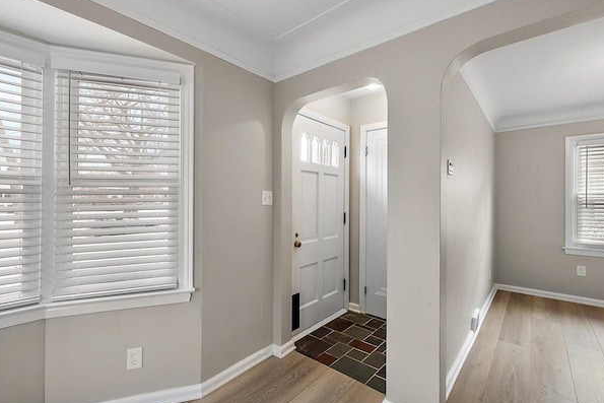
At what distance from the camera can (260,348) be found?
225 cm

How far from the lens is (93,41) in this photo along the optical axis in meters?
1.56

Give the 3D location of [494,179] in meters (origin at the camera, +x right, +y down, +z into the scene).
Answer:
(2.73, -0.32, 4.07)

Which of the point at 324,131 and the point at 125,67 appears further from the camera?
the point at 324,131

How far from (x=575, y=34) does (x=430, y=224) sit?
1.75 meters

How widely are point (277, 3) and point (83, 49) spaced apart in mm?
1133

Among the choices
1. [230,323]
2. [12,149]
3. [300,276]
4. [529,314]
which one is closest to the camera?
[12,149]

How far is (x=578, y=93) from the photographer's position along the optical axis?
3.05 m

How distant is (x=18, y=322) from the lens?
144cm

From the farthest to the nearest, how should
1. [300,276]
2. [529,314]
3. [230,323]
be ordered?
[529,314]
[300,276]
[230,323]

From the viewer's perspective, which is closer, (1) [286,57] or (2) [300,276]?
(1) [286,57]

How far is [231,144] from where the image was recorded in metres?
2.02

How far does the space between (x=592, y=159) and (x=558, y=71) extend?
1689 mm

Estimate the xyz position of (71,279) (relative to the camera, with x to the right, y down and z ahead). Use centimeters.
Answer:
(-129, 44, 160)

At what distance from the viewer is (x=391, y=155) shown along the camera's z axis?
172 cm

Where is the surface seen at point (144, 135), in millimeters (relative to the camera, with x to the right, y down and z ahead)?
(-982, -411, 1785)

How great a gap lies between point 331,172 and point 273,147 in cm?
88

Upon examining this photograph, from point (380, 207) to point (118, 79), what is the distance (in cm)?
247

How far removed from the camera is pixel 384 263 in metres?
3.04

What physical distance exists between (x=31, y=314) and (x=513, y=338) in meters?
3.66

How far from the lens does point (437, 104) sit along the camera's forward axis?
1545 mm

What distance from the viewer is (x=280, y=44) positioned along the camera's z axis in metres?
2.19

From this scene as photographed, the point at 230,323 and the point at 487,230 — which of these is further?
the point at 487,230
